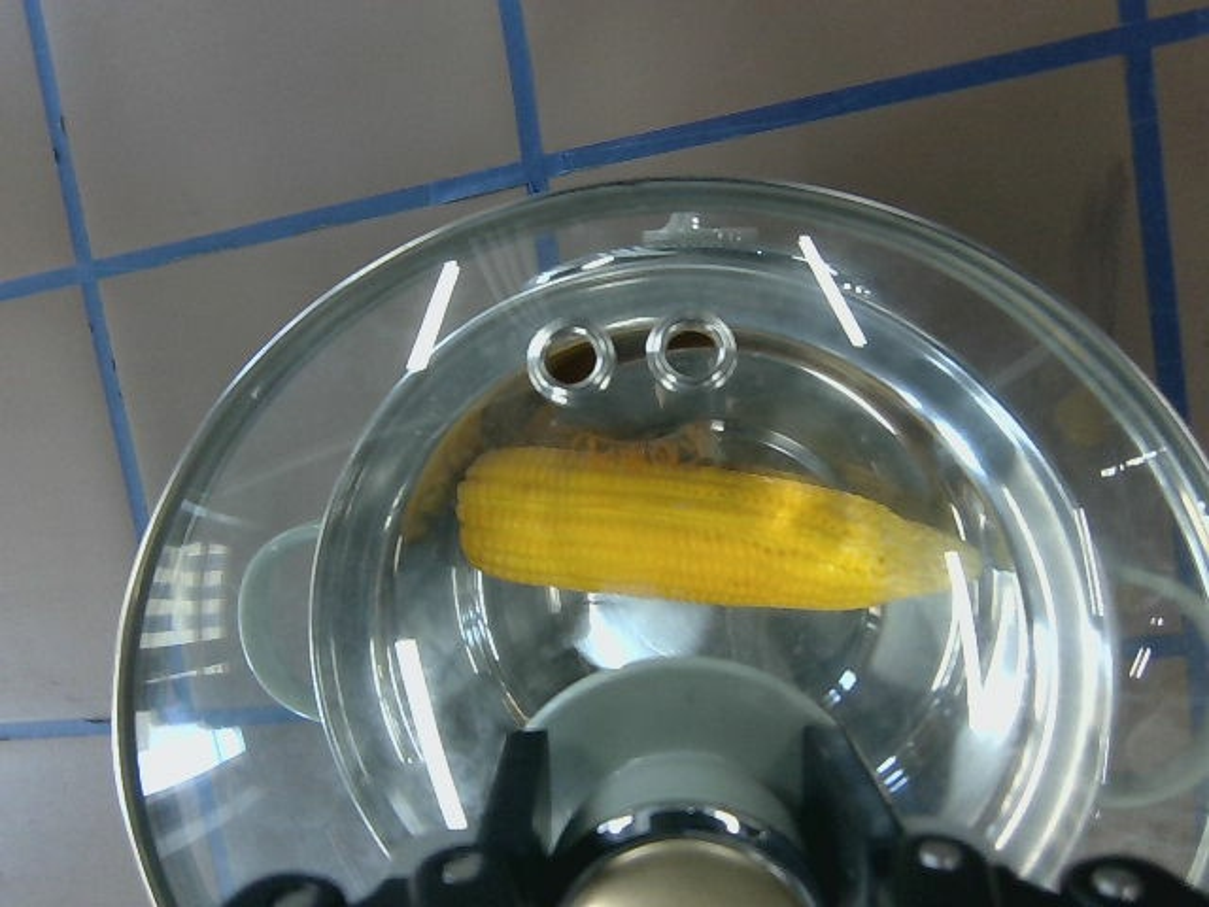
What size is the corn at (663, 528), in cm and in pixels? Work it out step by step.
Actual size ≈ 15.1 cm
Edge pixels: (458, 508), (975, 559)
Size in pixels = √((975 - 458)² + (559 - 508)²) = 520 px
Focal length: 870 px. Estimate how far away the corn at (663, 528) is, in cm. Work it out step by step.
Depth = focal length · actual size / size in pixels = 870 · 15.1 / 520 = 25.3 cm
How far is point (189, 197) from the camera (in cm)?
43.2
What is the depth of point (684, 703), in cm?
16.0
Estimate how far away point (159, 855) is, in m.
0.21
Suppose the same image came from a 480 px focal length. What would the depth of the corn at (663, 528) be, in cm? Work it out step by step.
Depth = focal length · actual size / size in pixels = 480 · 15.1 / 520 = 13.9 cm
